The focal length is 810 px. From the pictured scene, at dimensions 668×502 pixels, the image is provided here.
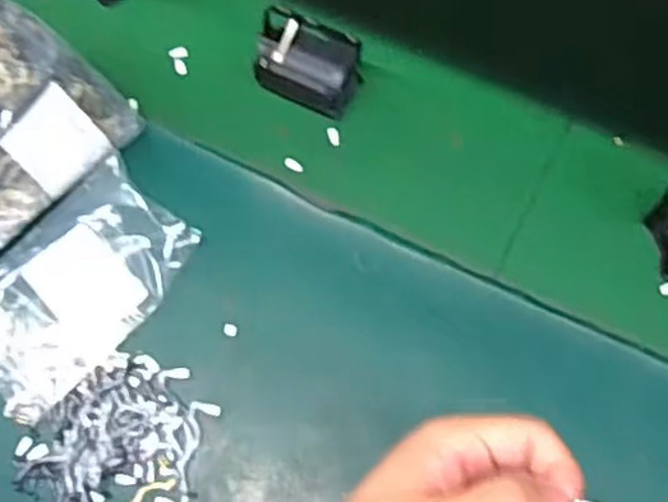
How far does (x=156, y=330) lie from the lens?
1.601 ft

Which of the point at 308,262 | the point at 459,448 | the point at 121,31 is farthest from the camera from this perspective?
the point at 121,31

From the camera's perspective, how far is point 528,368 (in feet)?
1.524

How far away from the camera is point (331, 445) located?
0.465m

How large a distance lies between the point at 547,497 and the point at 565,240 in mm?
231

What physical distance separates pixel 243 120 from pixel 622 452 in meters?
0.319

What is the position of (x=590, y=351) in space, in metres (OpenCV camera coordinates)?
(0.146, 0.057, 0.456)

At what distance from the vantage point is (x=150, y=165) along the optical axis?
1.715ft

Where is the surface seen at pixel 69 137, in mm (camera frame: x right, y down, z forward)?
(-159, -68, 490)

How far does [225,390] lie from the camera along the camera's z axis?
0.477 metres

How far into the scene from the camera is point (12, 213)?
48.1cm

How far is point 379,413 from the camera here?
468 millimetres

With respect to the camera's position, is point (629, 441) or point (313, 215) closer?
point (629, 441)

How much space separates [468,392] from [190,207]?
0.204 metres

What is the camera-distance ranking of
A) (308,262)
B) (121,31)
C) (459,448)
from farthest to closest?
(121,31)
(308,262)
(459,448)

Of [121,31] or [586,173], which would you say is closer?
[586,173]

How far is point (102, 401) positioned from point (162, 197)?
12.9cm

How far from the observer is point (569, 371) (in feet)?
1.507

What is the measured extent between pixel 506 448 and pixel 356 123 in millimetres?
268

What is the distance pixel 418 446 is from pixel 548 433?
0.187ft

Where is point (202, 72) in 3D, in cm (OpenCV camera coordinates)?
(-9.3, -12.6, 57.2)

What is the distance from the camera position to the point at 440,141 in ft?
1.788
